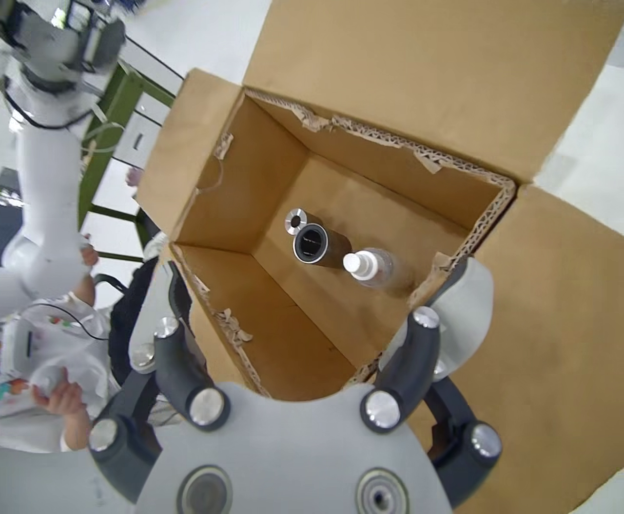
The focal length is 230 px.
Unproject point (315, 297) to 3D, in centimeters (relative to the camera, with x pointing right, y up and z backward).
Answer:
(1.9, -7.7, -35.3)

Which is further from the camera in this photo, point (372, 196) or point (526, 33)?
point (372, 196)

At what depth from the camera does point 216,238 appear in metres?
0.372

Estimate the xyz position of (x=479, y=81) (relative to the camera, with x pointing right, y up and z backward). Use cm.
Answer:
(10.1, 9.4, -12.2)

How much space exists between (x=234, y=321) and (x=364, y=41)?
27.7 centimetres

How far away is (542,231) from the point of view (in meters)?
0.106

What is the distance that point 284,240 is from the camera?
0.404 metres

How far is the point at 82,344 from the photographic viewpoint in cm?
64.6

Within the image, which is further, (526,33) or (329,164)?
(329,164)

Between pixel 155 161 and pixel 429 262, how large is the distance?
404mm

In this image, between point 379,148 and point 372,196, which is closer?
point 379,148

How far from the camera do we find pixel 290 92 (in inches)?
8.59

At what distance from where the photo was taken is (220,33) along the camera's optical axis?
1.923 m

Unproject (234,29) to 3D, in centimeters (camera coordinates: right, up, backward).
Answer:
(-55.5, 179.2, -182.0)

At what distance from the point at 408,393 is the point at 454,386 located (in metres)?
0.033

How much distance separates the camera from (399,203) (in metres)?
0.301

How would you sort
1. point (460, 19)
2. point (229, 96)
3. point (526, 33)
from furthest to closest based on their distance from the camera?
point (229, 96) > point (460, 19) > point (526, 33)

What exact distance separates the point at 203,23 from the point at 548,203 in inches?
123.36

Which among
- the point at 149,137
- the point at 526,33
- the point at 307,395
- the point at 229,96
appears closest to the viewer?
the point at 526,33

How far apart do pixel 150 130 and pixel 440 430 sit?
1.870 metres

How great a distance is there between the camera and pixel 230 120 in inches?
11.37

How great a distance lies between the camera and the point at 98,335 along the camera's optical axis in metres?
0.680

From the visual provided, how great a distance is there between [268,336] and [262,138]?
0.263 m
